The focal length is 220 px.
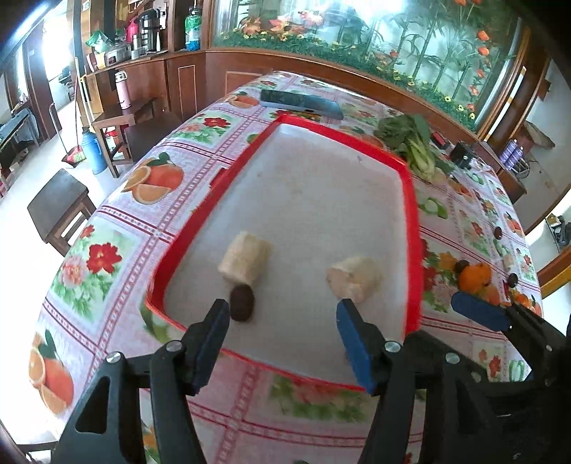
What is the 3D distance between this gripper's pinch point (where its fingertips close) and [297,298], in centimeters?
4.5

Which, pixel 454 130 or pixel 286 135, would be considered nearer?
pixel 286 135

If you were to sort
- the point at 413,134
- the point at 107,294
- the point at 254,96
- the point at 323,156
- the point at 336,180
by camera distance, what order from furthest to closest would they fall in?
the point at 254,96, the point at 413,134, the point at 323,156, the point at 336,180, the point at 107,294

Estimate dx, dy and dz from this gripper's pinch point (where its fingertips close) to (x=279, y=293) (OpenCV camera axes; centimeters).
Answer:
(-0.2, 0.4, 4.2)

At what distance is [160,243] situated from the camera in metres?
0.18

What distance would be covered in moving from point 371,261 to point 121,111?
1451mm

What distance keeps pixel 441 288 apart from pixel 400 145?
0.26 meters

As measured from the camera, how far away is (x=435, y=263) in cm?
22.1

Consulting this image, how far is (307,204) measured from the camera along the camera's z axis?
8.99 inches

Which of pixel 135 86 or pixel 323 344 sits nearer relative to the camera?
pixel 323 344

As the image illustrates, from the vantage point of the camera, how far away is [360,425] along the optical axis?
0.406ft

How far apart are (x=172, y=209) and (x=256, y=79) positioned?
0.44 m

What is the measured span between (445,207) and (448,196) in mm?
46

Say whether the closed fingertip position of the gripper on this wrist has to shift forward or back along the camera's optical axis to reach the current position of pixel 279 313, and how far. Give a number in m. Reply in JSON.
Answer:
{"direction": "forward", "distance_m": 0.034}

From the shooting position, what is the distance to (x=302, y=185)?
243mm

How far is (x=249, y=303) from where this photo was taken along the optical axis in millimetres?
152

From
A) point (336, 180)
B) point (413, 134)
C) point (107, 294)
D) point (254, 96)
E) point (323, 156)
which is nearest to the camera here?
point (107, 294)

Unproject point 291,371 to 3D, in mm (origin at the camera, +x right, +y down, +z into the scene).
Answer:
(7, 92, 143)

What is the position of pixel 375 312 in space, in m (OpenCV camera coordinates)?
(0.083, 0.059, 0.177)

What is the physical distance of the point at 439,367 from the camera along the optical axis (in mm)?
58

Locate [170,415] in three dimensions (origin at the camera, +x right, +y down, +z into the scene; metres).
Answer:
(-0.031, 0.048, 0.042)

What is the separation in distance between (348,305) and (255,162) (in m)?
0.20

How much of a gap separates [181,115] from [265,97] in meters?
1.17

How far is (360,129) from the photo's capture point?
1.191ft

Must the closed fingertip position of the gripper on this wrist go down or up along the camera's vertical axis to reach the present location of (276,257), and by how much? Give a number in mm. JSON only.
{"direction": "up", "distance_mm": 25}

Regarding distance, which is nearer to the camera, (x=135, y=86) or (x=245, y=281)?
(x=245, y=281)

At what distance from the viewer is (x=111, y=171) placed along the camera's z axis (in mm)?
1122
